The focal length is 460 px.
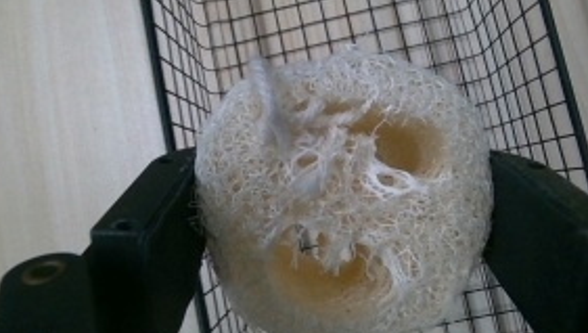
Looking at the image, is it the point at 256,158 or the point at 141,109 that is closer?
the point at 256,158

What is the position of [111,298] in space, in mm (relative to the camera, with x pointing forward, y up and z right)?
(69, -20, -27)

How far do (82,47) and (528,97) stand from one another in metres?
0.246

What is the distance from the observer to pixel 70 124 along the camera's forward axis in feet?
0.843

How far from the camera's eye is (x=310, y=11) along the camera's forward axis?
0.246 m

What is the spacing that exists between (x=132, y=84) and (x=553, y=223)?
9.15 inches

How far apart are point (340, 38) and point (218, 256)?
0.188m

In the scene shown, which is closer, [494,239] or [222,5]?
[494,239]

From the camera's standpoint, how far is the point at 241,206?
0.238 feet

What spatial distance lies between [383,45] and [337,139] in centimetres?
18.5

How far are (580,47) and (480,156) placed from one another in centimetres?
20.4

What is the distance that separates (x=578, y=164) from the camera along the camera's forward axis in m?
0.228

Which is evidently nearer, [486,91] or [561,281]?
[561,281]

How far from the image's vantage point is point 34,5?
0.859 ft

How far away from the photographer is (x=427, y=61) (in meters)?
0.239

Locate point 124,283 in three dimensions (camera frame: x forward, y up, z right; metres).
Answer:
(0.068, -0.017, -0.025)

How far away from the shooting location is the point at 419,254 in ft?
0.246

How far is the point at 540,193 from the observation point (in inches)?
2.91

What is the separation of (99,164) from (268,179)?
211 millimetres

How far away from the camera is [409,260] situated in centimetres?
7.5

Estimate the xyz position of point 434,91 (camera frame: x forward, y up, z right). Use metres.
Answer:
(0.072, 0.012, 0.022)
